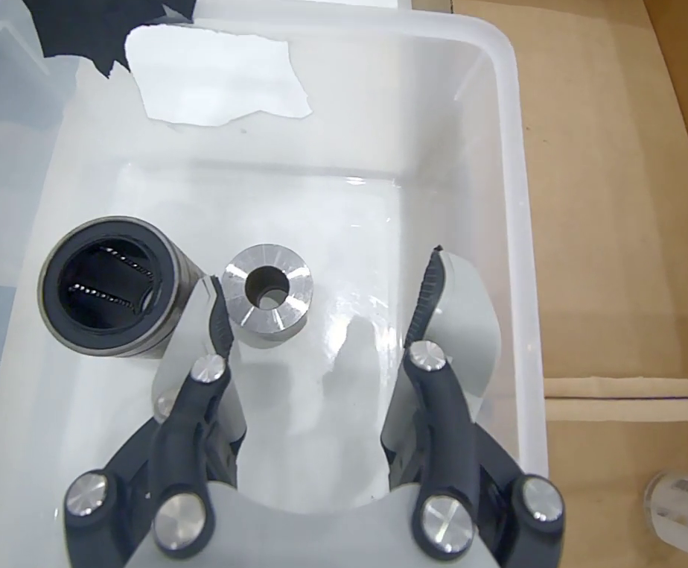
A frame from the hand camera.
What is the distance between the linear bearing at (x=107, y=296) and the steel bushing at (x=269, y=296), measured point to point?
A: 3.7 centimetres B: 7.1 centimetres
B
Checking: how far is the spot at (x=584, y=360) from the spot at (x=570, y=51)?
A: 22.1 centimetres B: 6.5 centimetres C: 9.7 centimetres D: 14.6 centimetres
A
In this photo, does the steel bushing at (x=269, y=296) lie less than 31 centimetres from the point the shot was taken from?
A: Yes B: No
A
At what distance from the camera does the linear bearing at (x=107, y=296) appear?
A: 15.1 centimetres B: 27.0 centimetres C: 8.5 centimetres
A
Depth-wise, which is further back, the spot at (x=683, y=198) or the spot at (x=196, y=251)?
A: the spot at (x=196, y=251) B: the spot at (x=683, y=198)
B
